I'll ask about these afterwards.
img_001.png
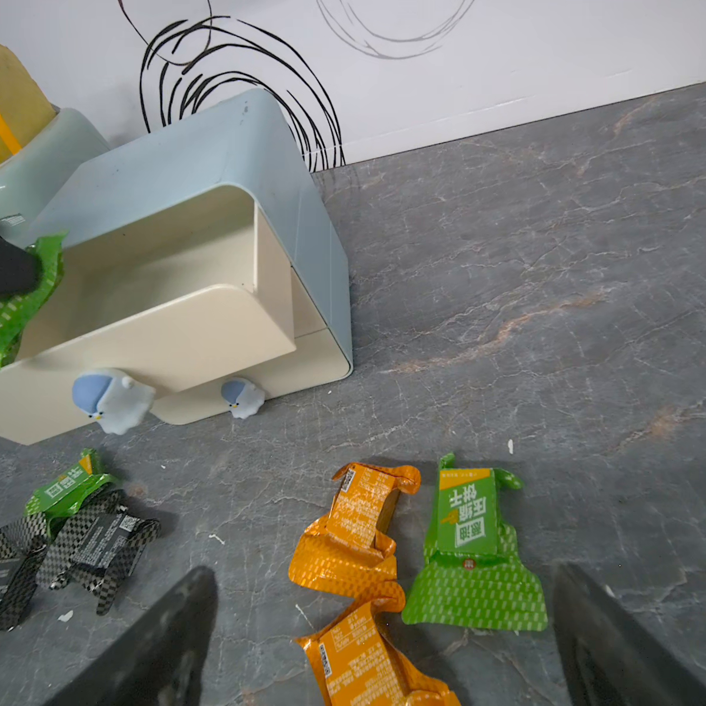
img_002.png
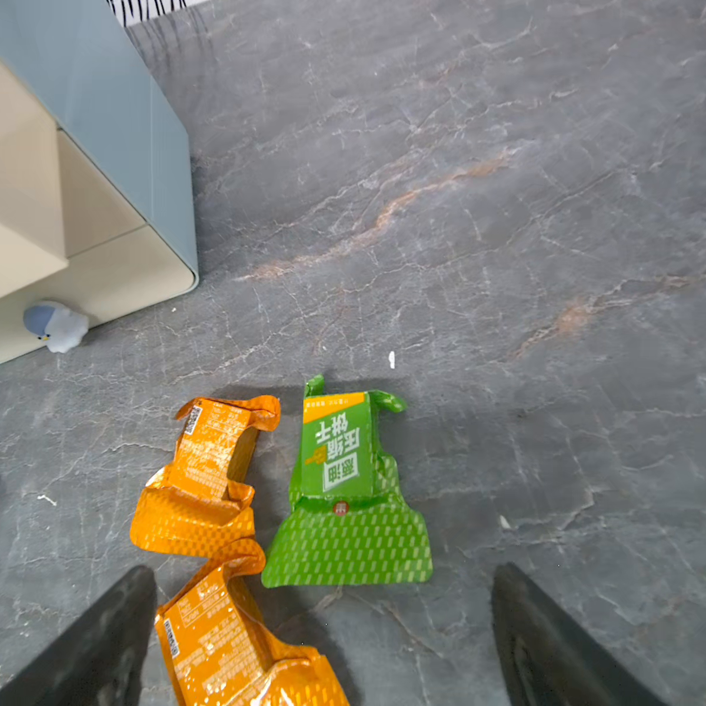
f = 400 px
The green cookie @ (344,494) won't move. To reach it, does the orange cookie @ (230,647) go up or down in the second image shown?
up

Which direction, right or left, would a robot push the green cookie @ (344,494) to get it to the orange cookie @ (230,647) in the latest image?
left

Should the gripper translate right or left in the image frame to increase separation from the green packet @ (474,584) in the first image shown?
left

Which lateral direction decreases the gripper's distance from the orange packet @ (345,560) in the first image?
left

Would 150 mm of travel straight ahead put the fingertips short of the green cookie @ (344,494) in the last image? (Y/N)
N

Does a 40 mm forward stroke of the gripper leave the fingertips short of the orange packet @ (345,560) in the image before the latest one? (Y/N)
Y

